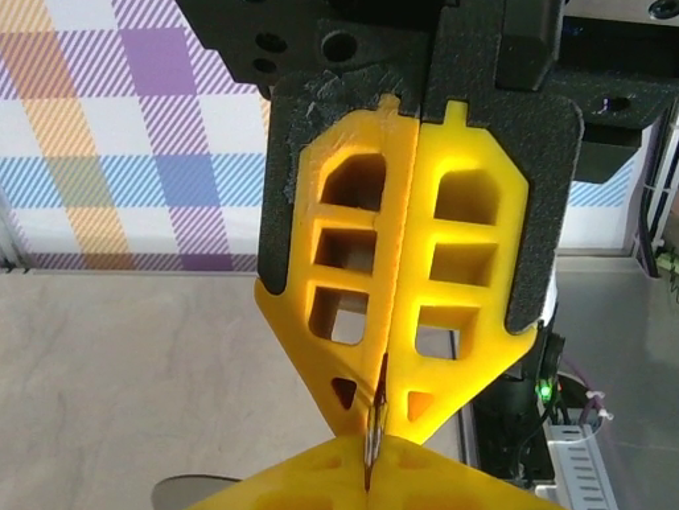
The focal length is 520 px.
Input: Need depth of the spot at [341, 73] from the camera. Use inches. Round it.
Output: Estimated at 4 in.
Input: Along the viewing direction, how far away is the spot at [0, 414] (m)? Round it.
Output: Its depth is about 0.60 m.
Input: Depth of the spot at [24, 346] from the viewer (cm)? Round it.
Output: 69 cm.
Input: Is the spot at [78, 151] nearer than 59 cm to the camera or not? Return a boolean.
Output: false
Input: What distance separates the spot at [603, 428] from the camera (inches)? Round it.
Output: Roughly 21 in from the viewpoint.
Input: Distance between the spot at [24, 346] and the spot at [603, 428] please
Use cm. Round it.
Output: Straight line: 72 cm.
